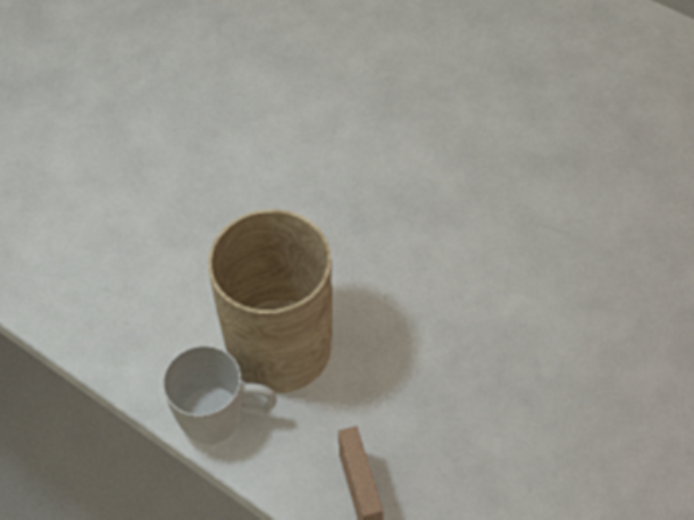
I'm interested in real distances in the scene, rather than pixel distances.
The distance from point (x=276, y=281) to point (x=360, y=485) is 26 cm.
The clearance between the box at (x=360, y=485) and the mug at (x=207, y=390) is 7 cm.
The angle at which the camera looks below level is 57 deg.
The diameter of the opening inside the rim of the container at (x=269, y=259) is 11 cm.
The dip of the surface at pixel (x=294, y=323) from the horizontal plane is 90 deg.
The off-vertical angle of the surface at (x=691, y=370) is 90 deg.
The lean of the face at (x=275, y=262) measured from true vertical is 1 deg.
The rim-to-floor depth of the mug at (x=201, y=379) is 8 cm.
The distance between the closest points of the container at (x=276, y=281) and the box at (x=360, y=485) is 8 cm.
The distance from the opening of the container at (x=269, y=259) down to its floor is 17 cm.
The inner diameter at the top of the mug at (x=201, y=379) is 8 cm.
